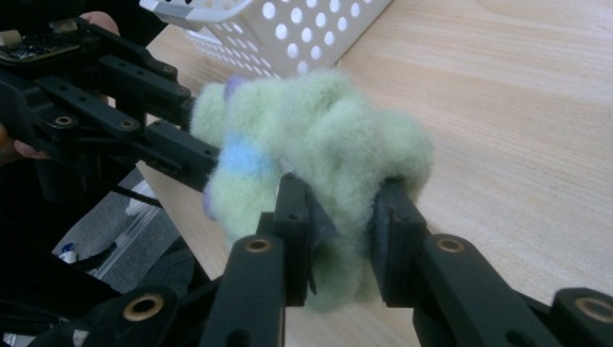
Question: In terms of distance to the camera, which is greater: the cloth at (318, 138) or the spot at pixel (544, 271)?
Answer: The spot at pixel (544, 271)

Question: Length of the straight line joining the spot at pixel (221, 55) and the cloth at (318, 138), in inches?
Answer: Around 9.6 inches

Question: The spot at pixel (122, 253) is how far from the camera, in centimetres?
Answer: Around 131.1 centimetres

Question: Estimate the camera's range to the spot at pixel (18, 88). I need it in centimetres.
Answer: Around 12.6 centimetres

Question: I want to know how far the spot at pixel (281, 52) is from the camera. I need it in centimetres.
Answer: Around 20.8 centimetres

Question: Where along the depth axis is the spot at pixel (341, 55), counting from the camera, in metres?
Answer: Around 0.242 metres

